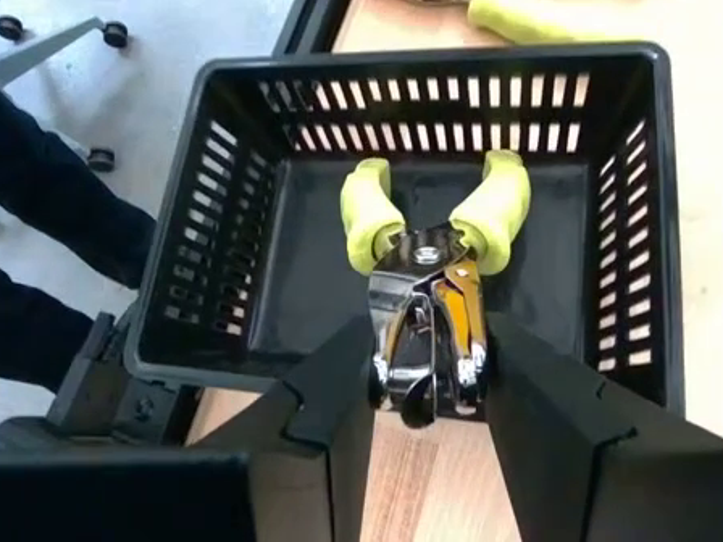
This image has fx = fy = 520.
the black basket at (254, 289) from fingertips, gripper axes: 2.4 inches to the left, 1.3 inches down, 3.6 inches forward
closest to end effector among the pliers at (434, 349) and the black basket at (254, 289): the pliers
